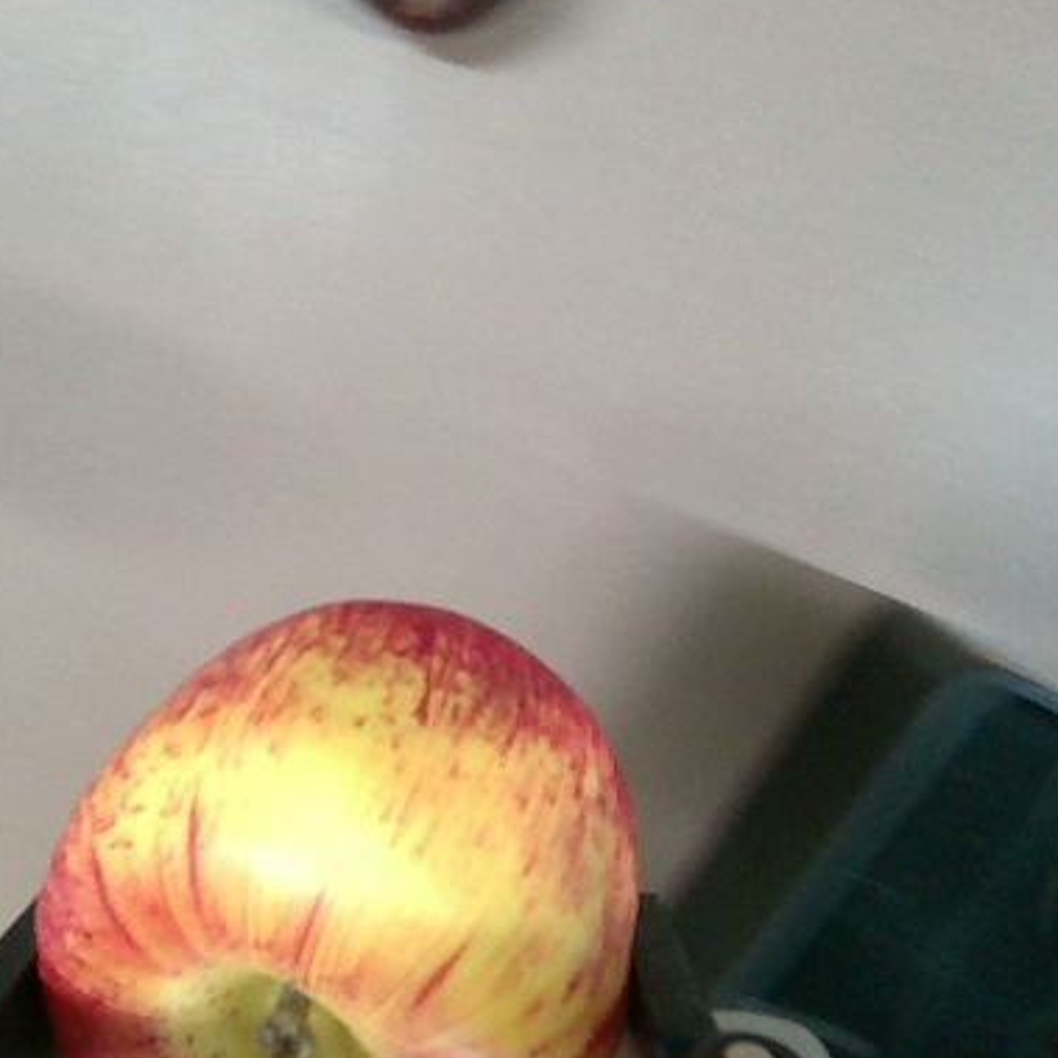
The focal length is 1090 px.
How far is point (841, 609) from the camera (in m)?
0.368
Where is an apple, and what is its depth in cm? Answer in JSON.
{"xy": [339, 897], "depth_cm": 10.8}
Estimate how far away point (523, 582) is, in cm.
38.3
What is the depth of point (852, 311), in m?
0.344
